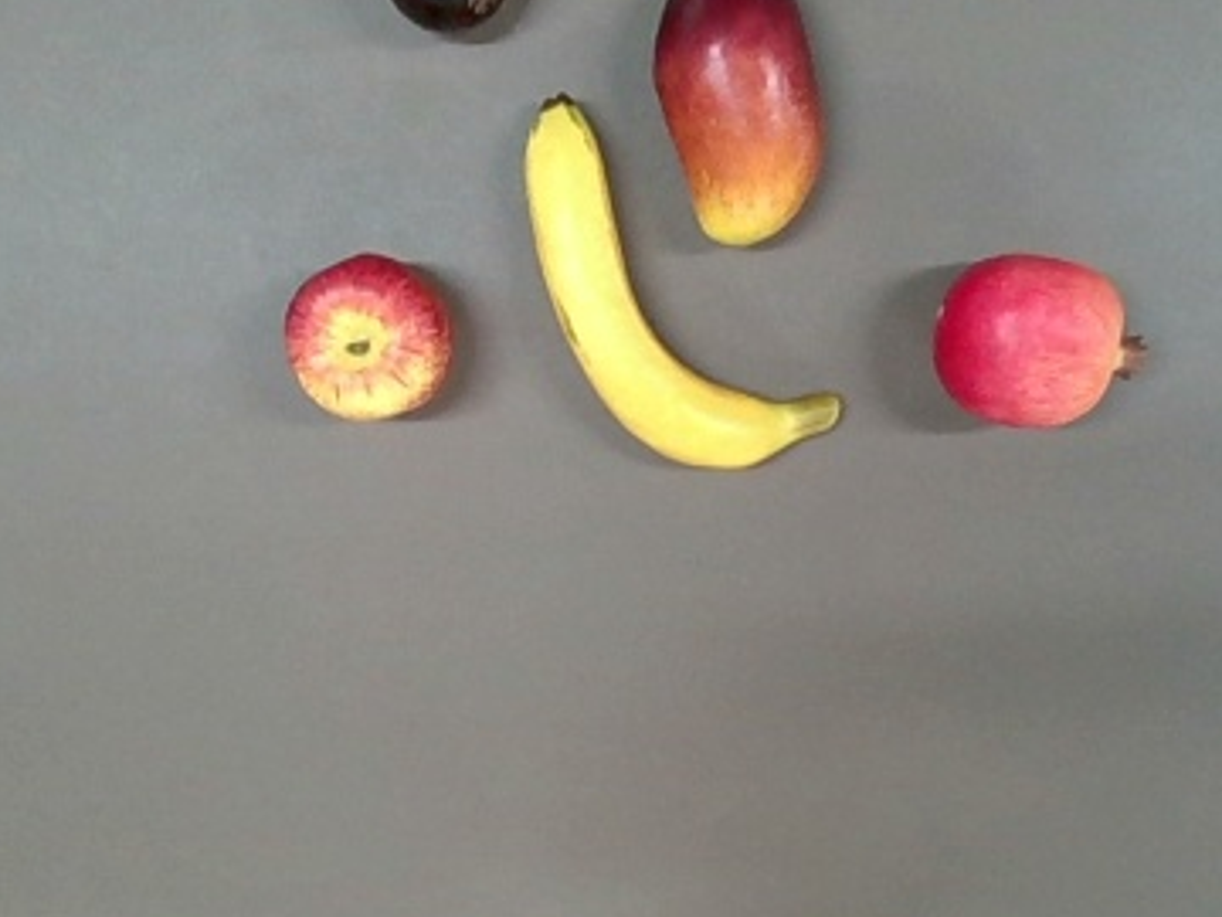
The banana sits 580 mm from the camera.
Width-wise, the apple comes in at 72 mm.
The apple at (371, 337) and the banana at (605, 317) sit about 102 mm from each other.
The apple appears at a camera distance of 565 mm.
